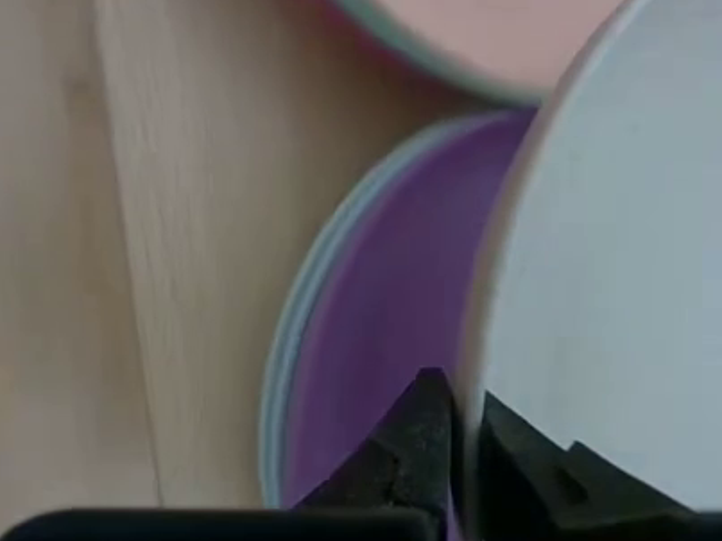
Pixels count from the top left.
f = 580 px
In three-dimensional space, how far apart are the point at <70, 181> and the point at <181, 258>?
~15.1 centimeters
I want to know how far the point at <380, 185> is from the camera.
~18.2 centimeters
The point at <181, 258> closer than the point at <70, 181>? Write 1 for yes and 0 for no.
1
